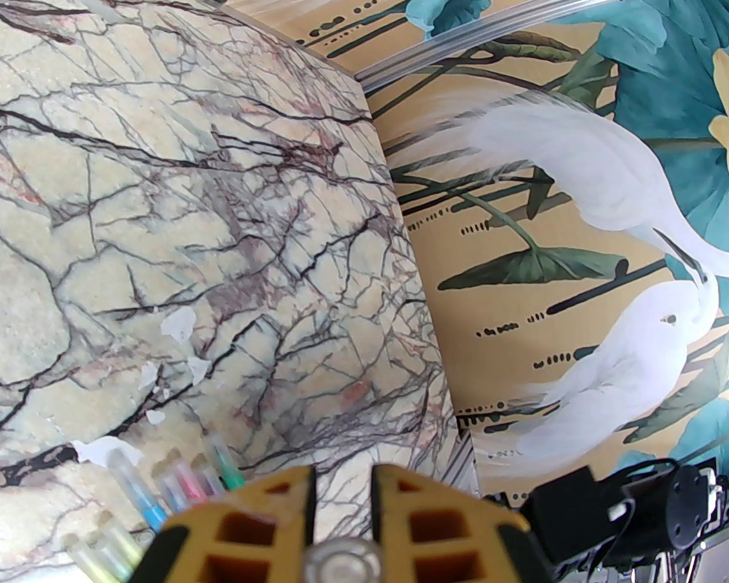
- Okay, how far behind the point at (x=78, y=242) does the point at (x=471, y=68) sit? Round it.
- About 19 in further away.
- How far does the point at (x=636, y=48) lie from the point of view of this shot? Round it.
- Roughly 22 in from the viewpoint.
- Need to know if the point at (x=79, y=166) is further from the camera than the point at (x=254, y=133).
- no
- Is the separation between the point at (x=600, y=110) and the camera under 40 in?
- yes
